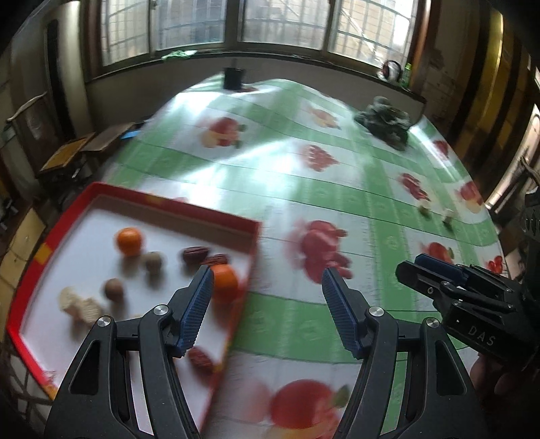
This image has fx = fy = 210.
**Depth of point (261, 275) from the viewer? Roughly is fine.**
~21 centimetres

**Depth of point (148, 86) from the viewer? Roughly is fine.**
~112 centimetres

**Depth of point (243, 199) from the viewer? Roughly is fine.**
~28 centimetres

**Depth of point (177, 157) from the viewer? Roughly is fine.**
~32 centimetres

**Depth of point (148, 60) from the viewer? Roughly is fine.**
~102 centimetres

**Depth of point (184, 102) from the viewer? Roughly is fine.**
~38 centimetres

